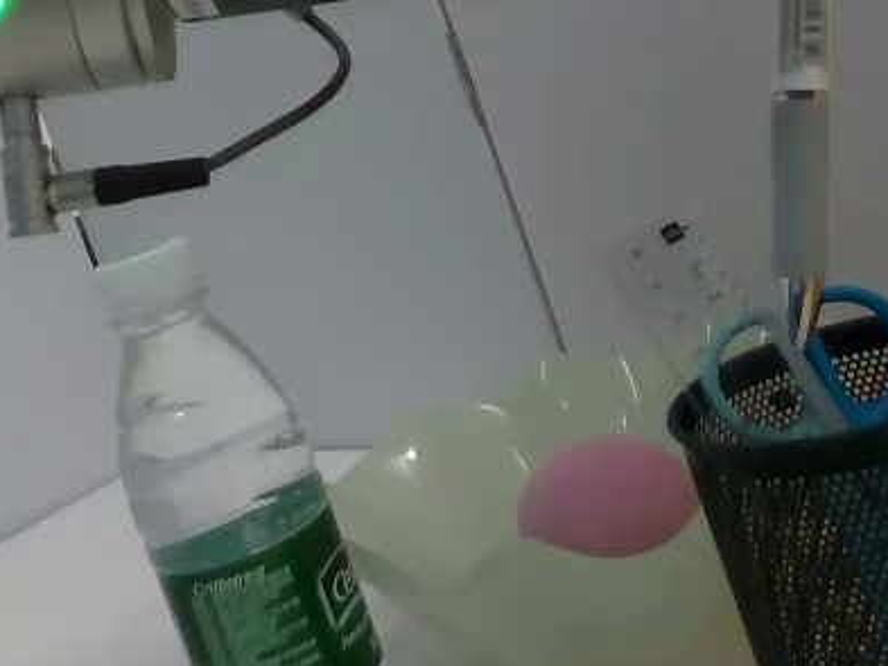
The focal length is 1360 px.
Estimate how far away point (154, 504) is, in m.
0.42
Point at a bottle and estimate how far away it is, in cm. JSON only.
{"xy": [220, 475], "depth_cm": 41.4}
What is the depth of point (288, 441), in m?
0.43
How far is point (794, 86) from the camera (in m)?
0.34
